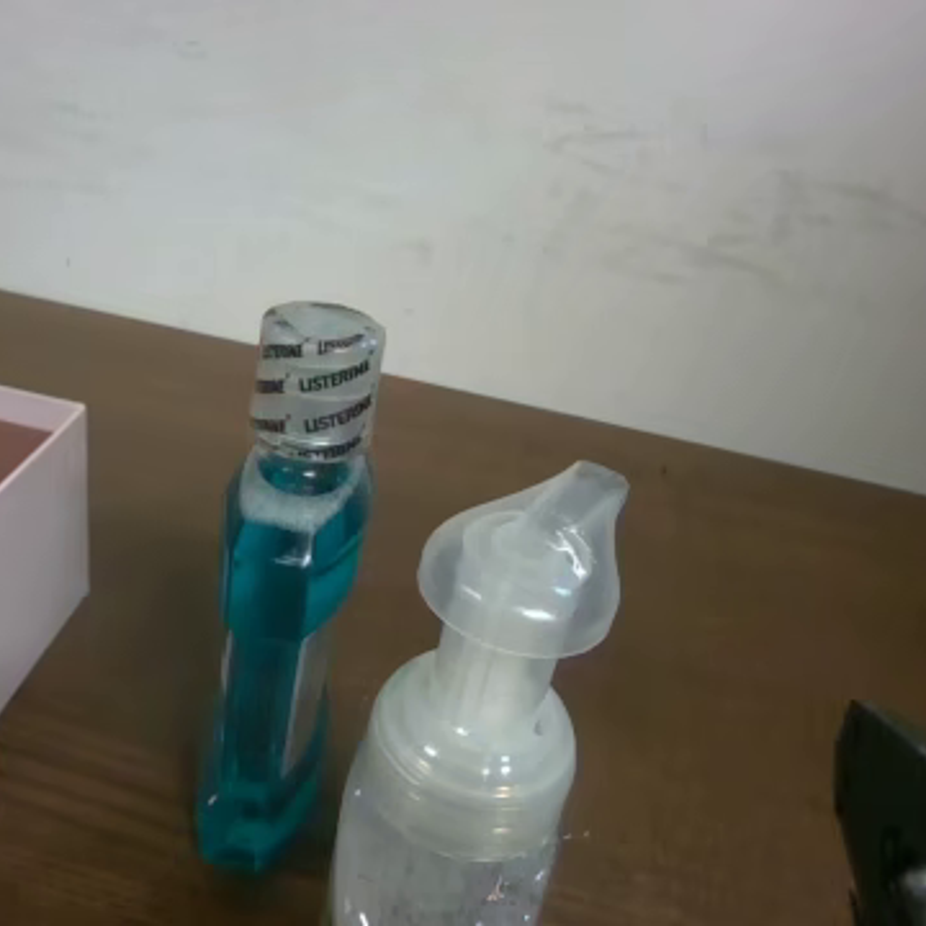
Would you say the mouthwash bottle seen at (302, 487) is narrower than 8 cm?
[1] No [2] Yes
2
Should the mouthwash bottle be moved right or left so that it lands in the horizontal middle of the photo?
[1] left [2] right
2
